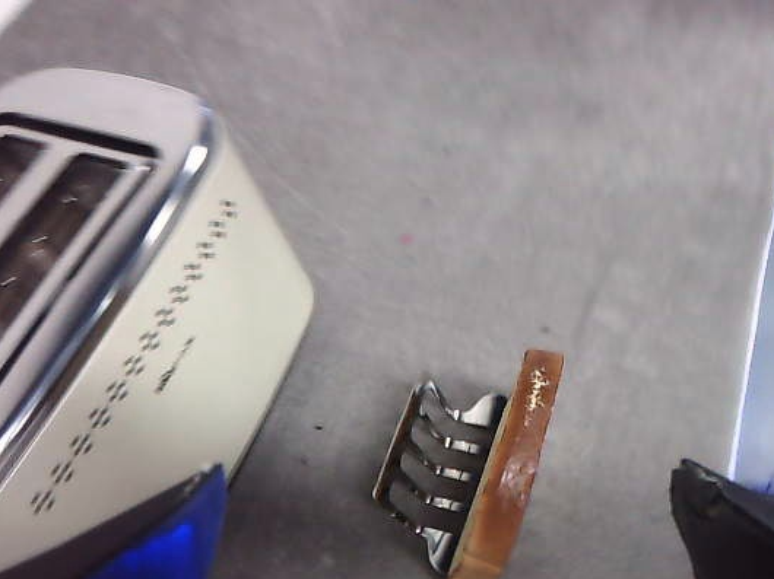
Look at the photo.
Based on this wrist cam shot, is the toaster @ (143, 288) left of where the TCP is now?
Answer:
Yes
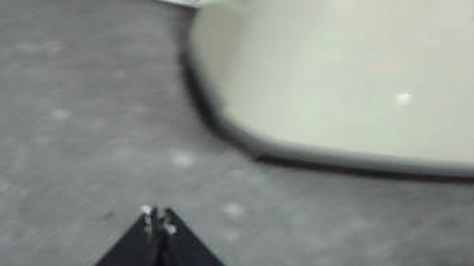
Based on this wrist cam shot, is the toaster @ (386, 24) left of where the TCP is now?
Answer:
No
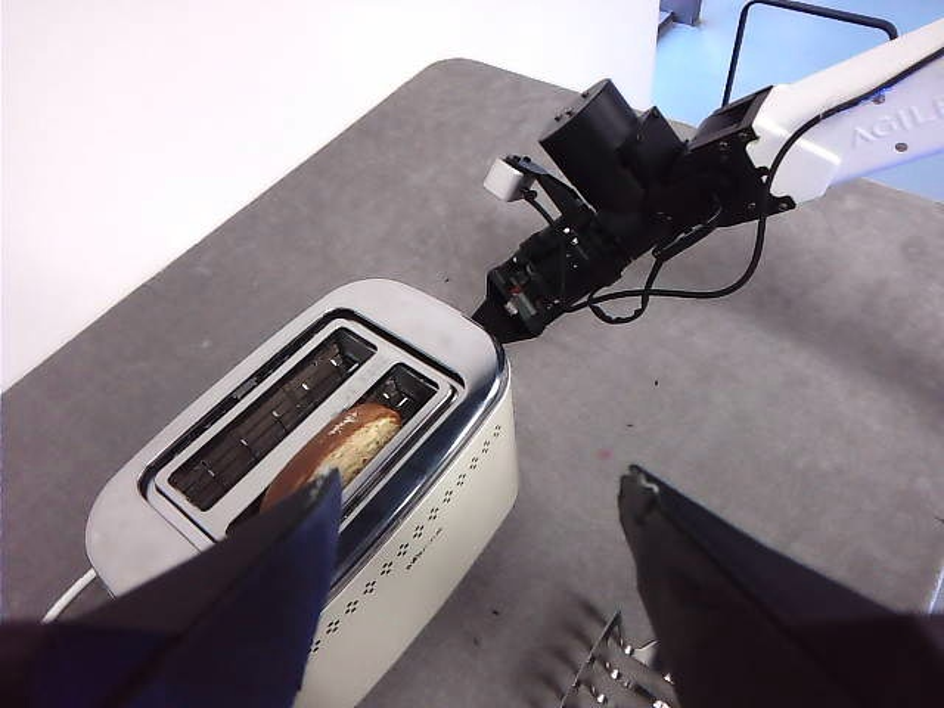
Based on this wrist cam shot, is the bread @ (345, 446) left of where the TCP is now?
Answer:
Yes
